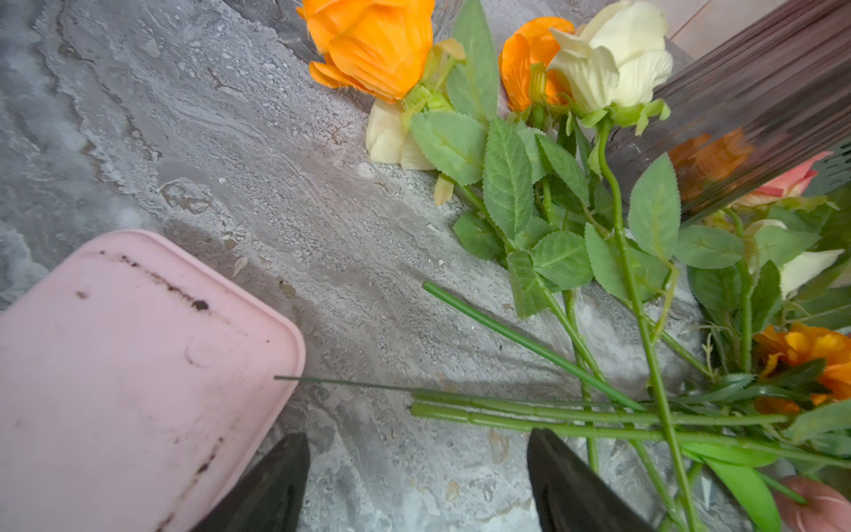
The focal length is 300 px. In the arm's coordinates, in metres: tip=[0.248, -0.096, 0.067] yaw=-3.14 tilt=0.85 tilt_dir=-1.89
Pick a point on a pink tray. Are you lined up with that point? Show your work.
Pink tray: at (143, 353)
Spot straight below the gripper: (379, 419)
Gap right in the picture ≈ -0.088 m
Gap up in the picture ≈ 0.025 m
Picture right, in the arm's axes = (cos(yaw), sin(yaw)) = (cos(-3.14), sin(-3.14)) = (-1.000, -0.002)
Picture up, in the arm's axes = (-sin(yaw), cos(yaw)) = (0.002, -1.000)
Move = gap right · picture right + gap up · picture up = -0.088 · (-1.000, -0.002) + 0.025 · (0.002, -1.000) = (0.088, -0.025) m
Goal = tip + move = (0.248, -0.096) + (0.088, -0.025) = (0.336, -0.121) m
Length of the move = √(0.088² + (-0.025)²) = 0.091 m
Lined up (within 0.02 m)? 0.091 ≥ 0.02, so no
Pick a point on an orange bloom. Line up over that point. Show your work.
Orange bloom: at (373, 37)
Spot straight below the gripper: (379, 419)
Gap right in the picture ≈ -0.024 m
Gap up in the picture ≈ 0.139 m
Picture right, in the arm's axes = (cos(yaw), sin(yaw)) = (cos(-3.14), sin(-3.14)) = (-1.000, -0.002)
Picture up, in the arm's axes = (-sin(yaw), cos(yaw)) = (0.002, -1.000)
Move = gap right · picture right + gap up · picture up = -0.024 · (-1.000, -0.002) + 0.139 · (0.002, -1.000) = (0.024, -0.139) m
Goal = tip + move = (0.248, -0.096) + (0.024, -0.139) = (0.272, -0.235) m
Length of the move = √(0.024² + (-0.139)²) = 0.141 m
Already lined up (within 0.02 m)? 0.141 ≥ 0.02, so no
